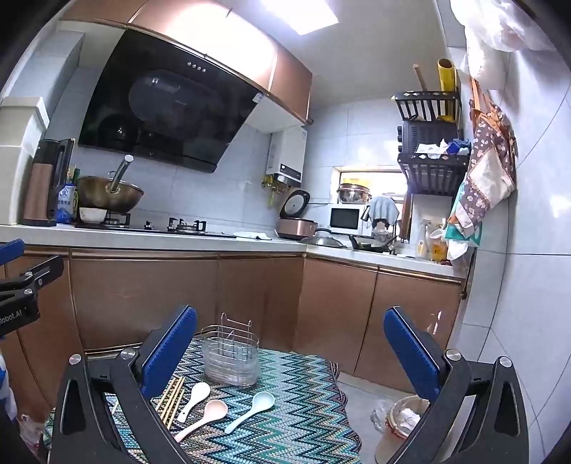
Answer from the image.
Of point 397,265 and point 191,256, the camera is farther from point 397,265.
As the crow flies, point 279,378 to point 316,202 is 160.9 centimeters.
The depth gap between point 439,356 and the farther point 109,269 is 41.4 centimeters.
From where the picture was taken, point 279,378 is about 51.9 centimeters away.
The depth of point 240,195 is 157.2 centimeters.
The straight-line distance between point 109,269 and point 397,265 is 117.4 centimeters.
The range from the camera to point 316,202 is 192.9 centimeters.
